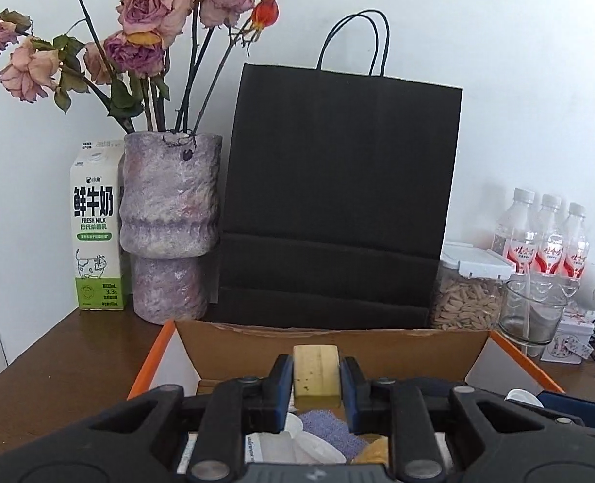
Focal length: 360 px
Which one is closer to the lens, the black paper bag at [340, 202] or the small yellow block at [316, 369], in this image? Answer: The small yellow block.
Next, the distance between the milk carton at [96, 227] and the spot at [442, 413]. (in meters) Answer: 0.474 m.
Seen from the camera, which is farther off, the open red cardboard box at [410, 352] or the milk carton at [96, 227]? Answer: The milk carton.
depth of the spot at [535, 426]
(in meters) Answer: 0.064 m.
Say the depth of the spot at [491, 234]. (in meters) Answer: 0.518 m.
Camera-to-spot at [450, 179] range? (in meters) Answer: 0.379 m.
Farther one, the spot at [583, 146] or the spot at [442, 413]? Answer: The spot at [583, 146].
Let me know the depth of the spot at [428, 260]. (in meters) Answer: 0.404 m.
